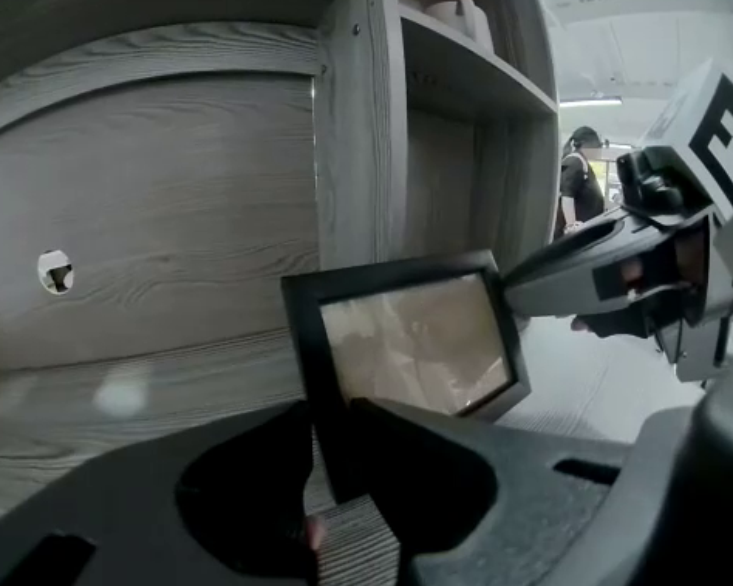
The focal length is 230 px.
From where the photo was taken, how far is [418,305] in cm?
13.1

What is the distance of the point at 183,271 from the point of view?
7.37 inches

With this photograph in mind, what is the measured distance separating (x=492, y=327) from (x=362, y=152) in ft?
0.478

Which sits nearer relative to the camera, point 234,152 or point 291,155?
point 234,152

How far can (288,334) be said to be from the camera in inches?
9.95

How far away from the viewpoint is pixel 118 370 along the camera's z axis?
0.153m

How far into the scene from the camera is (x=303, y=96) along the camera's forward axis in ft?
0.612

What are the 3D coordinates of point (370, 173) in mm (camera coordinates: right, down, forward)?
(4, -77, 141)

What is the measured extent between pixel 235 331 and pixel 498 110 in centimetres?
41.6

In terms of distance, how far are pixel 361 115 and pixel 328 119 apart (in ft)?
0.197

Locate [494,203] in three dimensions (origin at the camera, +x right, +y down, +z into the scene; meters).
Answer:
(0.188, -0.128, 0.314)

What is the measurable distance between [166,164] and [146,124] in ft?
0.148

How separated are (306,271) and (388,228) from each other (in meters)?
0.143

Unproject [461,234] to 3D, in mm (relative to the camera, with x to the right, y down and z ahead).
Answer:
(152, -92, 359)

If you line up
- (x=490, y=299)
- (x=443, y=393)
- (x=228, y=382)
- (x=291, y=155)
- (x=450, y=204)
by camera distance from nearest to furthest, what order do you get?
(x=443, y=393), (x=490, y=299), (x=228, y=382), (x=291, y=155), (x=450, y=204)

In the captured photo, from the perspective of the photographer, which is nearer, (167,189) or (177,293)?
(167,189)

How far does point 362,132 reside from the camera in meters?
0.138

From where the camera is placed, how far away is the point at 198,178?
16.8 cm

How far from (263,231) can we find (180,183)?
95mm

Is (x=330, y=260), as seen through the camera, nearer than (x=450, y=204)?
Yes

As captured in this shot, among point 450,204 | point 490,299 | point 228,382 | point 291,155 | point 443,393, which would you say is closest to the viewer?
point 443,393

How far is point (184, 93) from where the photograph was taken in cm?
13.1

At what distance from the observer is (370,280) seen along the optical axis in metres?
0.120
